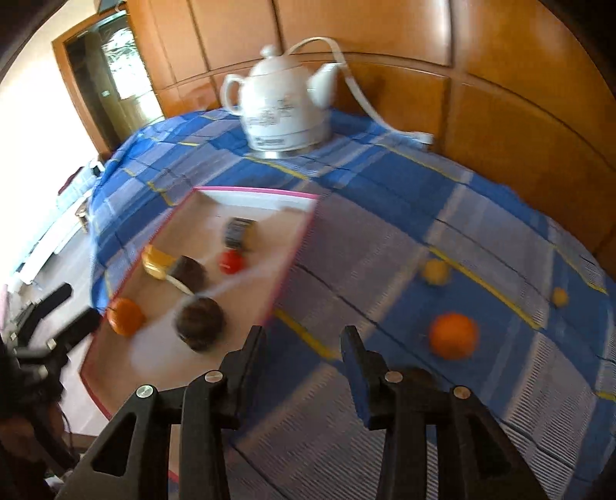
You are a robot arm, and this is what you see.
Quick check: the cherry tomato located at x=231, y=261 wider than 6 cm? no
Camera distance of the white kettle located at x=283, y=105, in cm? approximately 29.1 cm
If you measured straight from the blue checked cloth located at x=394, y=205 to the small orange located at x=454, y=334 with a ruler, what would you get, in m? approximately 0.173 m
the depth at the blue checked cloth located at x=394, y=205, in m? approximately 0.267 m
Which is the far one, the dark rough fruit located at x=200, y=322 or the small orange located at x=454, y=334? the dark rough fruit
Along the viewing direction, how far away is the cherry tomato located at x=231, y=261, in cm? approximately 22.8 cm
